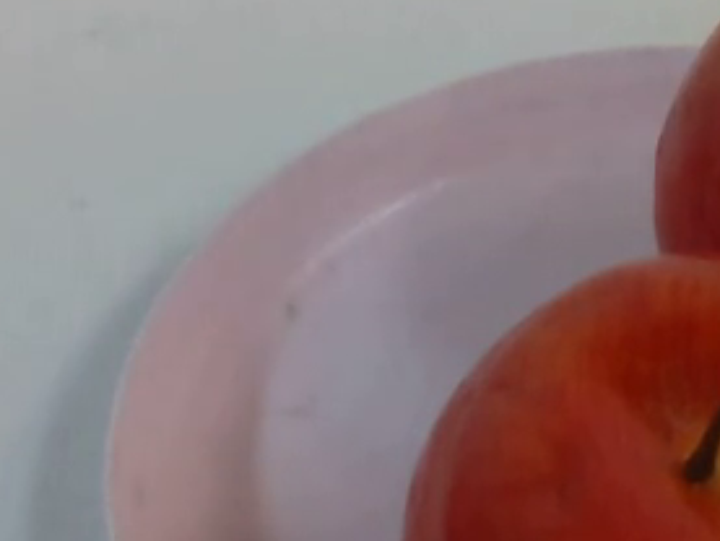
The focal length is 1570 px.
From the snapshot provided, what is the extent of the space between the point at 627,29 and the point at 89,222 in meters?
0.130

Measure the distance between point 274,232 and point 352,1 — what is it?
0.335 feet

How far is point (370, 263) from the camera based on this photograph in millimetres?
311

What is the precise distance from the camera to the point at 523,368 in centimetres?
19.1

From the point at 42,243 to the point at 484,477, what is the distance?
0.175 metres

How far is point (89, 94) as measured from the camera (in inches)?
14.61

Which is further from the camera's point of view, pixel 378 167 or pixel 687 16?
pixel 687 16

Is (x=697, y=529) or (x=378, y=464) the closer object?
(x=697, y=529)

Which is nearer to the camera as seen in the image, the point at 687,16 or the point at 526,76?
the point at 526,76

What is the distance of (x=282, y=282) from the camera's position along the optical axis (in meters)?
0.305

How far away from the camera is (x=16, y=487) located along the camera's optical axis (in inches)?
11.26

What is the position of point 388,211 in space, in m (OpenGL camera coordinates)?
(0.006, 0.012, -0.318)

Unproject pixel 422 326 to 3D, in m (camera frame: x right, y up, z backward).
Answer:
(0.012, -0.011, -0.298)

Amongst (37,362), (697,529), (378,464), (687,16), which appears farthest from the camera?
(687,16)

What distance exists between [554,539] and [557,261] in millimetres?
139

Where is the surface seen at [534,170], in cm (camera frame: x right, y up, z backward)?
(3.6, 2.1, -32.4)

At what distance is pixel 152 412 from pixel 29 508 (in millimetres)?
29

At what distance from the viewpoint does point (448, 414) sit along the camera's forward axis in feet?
0.653

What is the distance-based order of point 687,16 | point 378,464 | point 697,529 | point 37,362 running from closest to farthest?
point 697,529 → point 378,464 → point 37,362 → point 687,16

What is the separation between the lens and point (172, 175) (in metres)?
0.345

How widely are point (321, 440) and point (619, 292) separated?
0.320 ft

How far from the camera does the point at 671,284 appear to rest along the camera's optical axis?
0.636ft

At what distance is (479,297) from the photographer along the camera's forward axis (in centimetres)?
30.2
